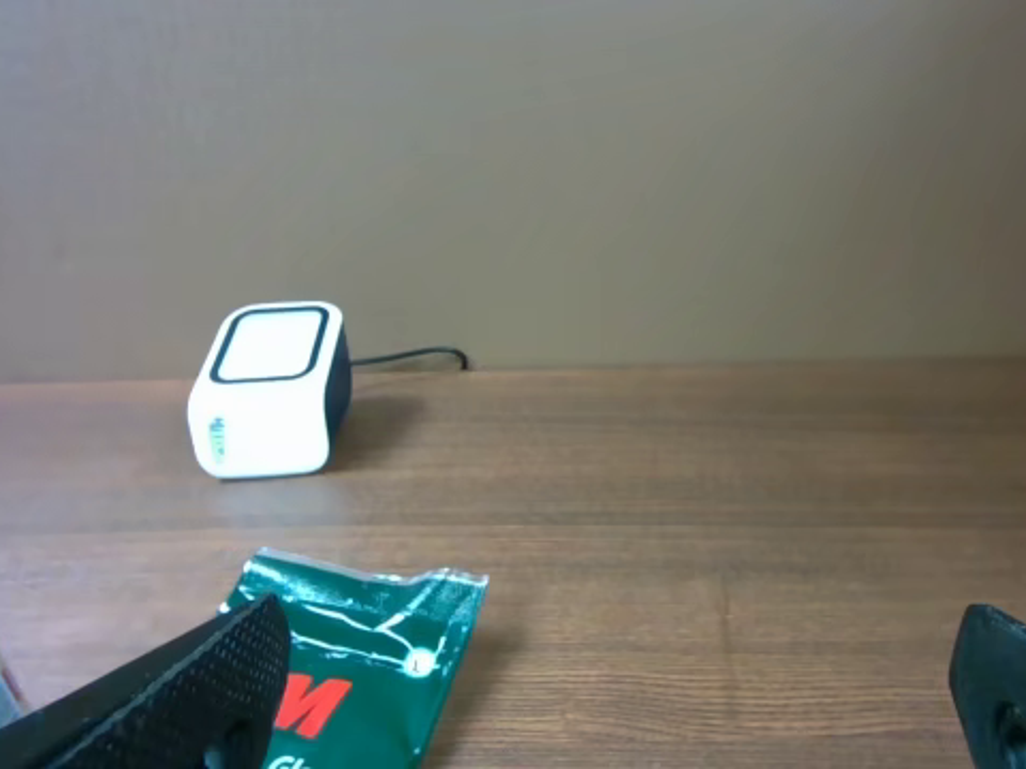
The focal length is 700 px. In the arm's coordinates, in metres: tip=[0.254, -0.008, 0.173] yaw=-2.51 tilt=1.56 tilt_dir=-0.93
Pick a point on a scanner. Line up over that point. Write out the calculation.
Scanner: pixel (270, 389)
Going straight down, the gripper lands: below the picture
Gap right in the picture ≈ -0.238 m
Gap up in the picture ≈ 0.339 m
Picture right, in the arm's axes = (cos(yaw), sin(yaw)) = (cos(-2.51), sin(-2.51)) = (-0.807, -0.590)
Picture up, in the arm's axes = (-sin(yaw), cos(yaw)) = (0.590, -0.807)
Move = gap right * picture right + gap up * picture up = -0.238 * (-0.807, -0.590) + 0.339 * (0.590, -0.807) = (0.392, -0.133) m
New position = tip + move = (0.254, -0.008) + (0.392, -0.133) = (0.646, -0.141) m
Length of the move = sqrt(0.392^2 + (-0.133)^2) = 0.414 m
Lined up before the move (within 0.02 m)? 0.414 >= 0.02, so no
